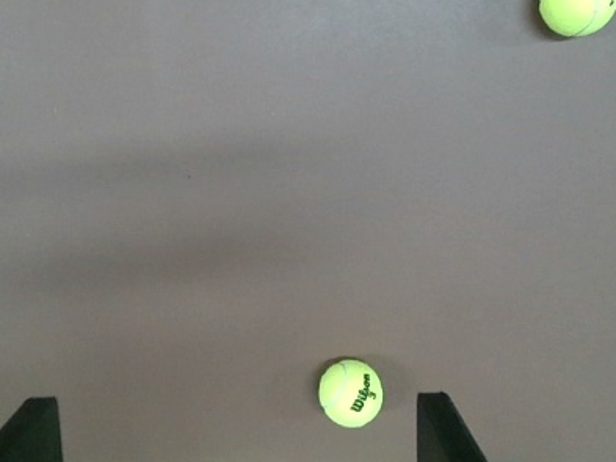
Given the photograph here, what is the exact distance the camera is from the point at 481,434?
0.73m

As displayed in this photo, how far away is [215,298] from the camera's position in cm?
67.4

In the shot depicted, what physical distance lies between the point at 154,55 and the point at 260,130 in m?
0.13

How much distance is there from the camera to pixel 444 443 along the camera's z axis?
12.9cm

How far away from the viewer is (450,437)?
13.0 cm

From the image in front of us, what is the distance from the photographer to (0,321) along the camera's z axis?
678mm

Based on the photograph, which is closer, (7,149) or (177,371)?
(7,149)

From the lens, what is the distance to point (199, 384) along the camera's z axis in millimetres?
704

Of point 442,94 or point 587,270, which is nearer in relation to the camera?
point 442,94

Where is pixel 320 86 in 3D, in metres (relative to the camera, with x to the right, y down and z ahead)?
(0.013, -0.147, 0.609)

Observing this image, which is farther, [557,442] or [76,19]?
[557,442]

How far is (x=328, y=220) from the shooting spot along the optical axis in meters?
0.65

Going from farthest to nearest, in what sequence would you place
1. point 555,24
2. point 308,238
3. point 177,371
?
point 177,371, point 308,238, point 555,24

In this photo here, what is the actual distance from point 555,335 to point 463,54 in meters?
0.33

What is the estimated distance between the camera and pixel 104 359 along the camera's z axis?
69.3 centimetres

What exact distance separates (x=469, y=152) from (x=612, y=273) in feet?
0.68

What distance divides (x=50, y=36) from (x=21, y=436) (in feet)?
1.82

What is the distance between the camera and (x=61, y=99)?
1.994 ft

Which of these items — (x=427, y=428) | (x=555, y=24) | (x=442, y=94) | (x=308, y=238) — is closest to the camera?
(x=427, y=428)

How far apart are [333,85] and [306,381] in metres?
0.33

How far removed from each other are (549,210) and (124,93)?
0.46m

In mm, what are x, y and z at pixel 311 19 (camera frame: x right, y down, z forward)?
(3, -211, 590)

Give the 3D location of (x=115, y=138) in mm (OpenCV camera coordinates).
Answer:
(-202, -97, 620)
